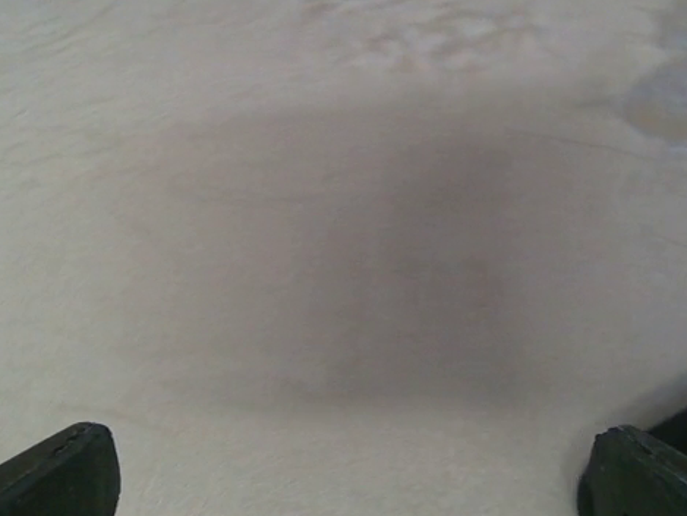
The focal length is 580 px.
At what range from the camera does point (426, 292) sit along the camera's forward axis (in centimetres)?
16.5

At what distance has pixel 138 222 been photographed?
179mm

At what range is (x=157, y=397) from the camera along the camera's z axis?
0.169m

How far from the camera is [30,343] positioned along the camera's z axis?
17.7 centimetres

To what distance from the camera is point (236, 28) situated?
185 mm

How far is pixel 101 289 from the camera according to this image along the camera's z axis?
0.177 m

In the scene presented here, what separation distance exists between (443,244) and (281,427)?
0.070m

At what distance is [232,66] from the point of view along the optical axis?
183 millimetres

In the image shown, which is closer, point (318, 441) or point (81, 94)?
point (318, 441)

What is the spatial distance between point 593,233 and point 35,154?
0.575 feet

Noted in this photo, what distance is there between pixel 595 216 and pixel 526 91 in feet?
0.139

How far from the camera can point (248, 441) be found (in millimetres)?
165

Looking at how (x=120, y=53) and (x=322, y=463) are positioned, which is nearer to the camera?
(x=322, y=463)

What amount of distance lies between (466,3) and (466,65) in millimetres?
21

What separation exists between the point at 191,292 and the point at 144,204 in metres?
0.032

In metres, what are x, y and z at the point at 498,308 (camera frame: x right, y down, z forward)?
(0.044, 0.014, 0.162)

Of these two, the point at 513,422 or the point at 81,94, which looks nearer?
the point at 513,422

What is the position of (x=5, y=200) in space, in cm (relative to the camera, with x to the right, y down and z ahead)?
(-10.9, -1.9, 18.5)

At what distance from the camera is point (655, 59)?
6.61 inches

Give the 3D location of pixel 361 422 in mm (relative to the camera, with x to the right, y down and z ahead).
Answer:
(5, 46, 162)
